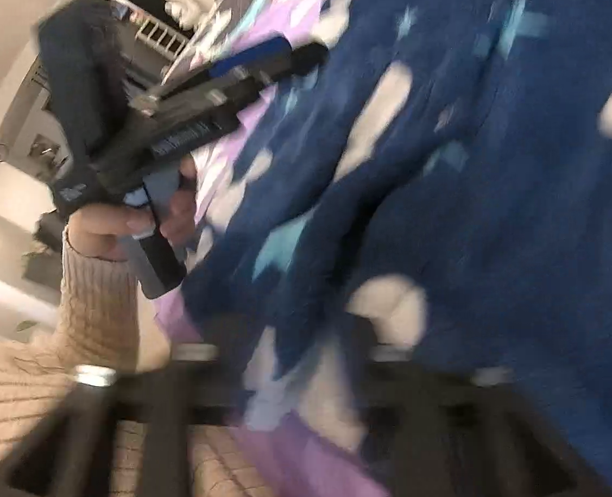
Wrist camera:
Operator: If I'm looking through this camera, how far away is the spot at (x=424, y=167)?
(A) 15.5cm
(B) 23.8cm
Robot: (A) 15.5cm
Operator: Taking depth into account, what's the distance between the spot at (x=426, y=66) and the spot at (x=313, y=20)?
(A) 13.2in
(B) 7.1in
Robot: (A) 13.2in
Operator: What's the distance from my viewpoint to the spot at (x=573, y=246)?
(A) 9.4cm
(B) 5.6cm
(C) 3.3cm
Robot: (A) 9.4cm
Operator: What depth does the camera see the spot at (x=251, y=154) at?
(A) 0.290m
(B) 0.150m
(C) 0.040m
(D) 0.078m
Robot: (A) 0.290m
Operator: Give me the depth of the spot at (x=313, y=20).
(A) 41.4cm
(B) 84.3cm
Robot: (A) 41.4cm
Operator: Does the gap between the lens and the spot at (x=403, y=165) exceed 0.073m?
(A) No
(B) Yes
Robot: (B) Yes
